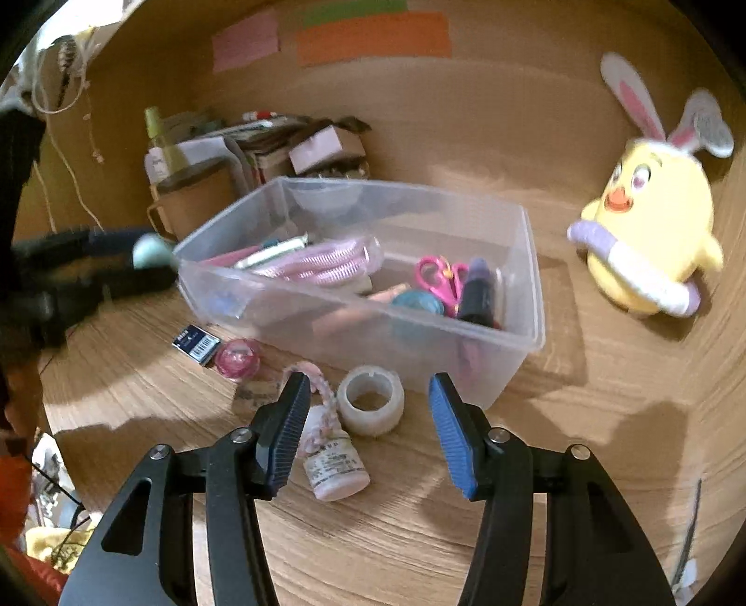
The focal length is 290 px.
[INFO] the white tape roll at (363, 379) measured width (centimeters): 3.7
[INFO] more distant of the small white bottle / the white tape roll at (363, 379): white tape roll
